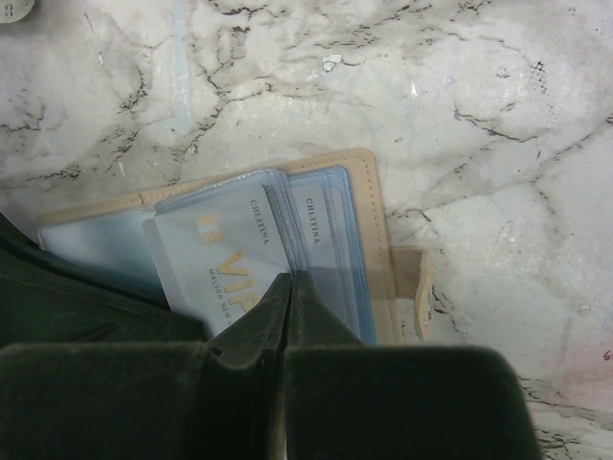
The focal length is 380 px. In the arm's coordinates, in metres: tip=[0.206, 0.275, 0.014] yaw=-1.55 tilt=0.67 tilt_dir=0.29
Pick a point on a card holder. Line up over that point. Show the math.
Card holder: pixel (330, 217)
Spot straight below the gripper: (301, 270)
Offset right in the picture: about 0.015 m
Offset up in the picture: about 0.025 m
Picture right, in the arm's axes = (cos(yaw), sin(yaw)) = (cos(-1.55), sin(-1.55)) = (0.021, -1.000)
Picture up, in the arm's axes = (-sin(yaw), cos(yaw)) = (1.000, 0.021)
Move = offset right * picture right + offset up * picture up = 0.015 * (0.021, -1.000) + 0.025 * (1.000, 0.021) = (0.025, -0.014) m
New position = tip + move = (0.206, 0.275) + (0.025, -0.014) = (0.231, 0.261) m
Length of the move = sqrt(0.025^2 + (-0.014)^2) = 0.029 m
Lined up to begin with (within 0.02 m)? 0.029 >= 0.02, so no
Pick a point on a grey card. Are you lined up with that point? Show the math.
Grey card: pixel (215, 251)
Spot straight below the gripper: (301, 270)
Offset right in the picture: about -0.033 m
Offset up in the picture: about 0.011 m
Picture right, in the arm's axes = (cos(yaw), sin(yaw)) = (cos(-1.55), sin(-1.55)) = (0.021, -1.000)
Picture up, in the arm's axes = (-sin(yaw), cos(yaw)) = (1.000, 0.021)
Move = offset right * picture right + offset up * picture up = -0.033 * (0.021, -1.000) + 0.011 * (1.000, 0.021) = (0.010, 0.033) m
New position = tip + move = (0.206, 0.275) + (0.010, 0.033) = (0.216, 0.308) m
Length of the move = sqrt(0.010^2 + 0.033^2) = 0.034 m
Lined up (within 0.02 m)? 0.034 >= 0.02, so no
